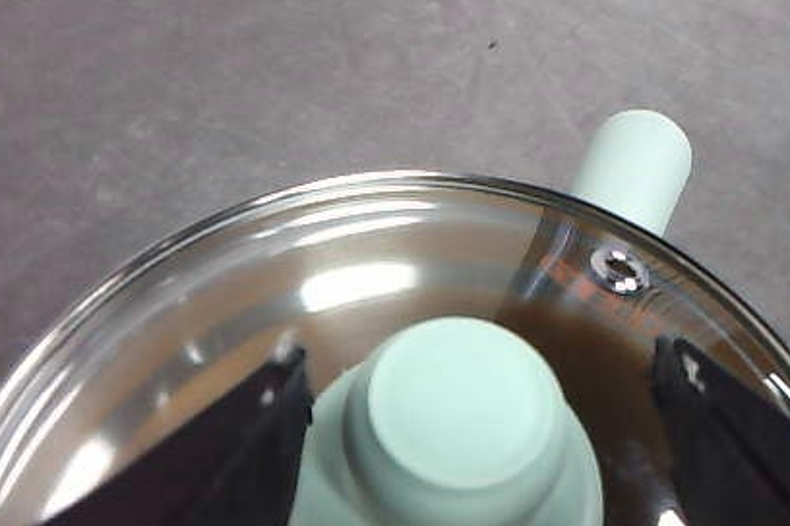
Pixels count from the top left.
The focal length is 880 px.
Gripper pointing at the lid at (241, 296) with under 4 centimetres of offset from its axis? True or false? False.
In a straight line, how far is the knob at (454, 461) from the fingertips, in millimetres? ~13 millimetres.
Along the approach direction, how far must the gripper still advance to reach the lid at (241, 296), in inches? ~2.2 inches.
